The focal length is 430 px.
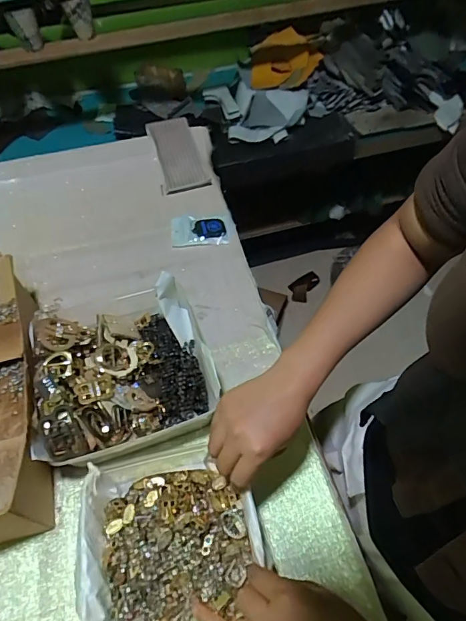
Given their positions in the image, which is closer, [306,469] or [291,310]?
[306,469]

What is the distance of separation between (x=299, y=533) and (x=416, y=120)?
95.4cm

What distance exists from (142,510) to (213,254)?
0.380m

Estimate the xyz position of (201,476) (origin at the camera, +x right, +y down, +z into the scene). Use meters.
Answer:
(-0.032, 0.173, 0.453)

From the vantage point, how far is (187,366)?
52.7cm

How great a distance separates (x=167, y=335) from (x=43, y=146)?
761 millimetres

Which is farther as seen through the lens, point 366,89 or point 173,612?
point 366,89

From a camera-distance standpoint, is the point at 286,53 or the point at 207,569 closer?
the point at 207,569

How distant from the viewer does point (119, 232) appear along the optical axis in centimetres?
70.8

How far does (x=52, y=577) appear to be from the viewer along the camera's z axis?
1.468ft

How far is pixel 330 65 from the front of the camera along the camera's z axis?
102.7 cm

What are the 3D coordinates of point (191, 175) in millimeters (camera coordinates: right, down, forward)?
(-73, -236, 757)

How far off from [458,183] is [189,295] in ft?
1.314

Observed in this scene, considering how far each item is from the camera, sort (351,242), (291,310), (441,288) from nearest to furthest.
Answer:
(441,288), (291,310), (351,242)

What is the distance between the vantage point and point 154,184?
75.2 cm

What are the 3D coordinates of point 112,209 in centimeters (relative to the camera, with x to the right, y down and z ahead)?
(-20.4, -17.2, 73.7)

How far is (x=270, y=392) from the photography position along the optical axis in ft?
1.313

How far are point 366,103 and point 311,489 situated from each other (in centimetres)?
90.6

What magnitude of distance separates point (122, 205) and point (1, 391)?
0.356 m

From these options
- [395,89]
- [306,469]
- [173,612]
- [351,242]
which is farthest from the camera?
[351,242]

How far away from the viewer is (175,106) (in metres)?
1.036

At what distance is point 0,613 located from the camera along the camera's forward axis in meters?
0.431

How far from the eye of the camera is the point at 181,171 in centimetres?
76.6
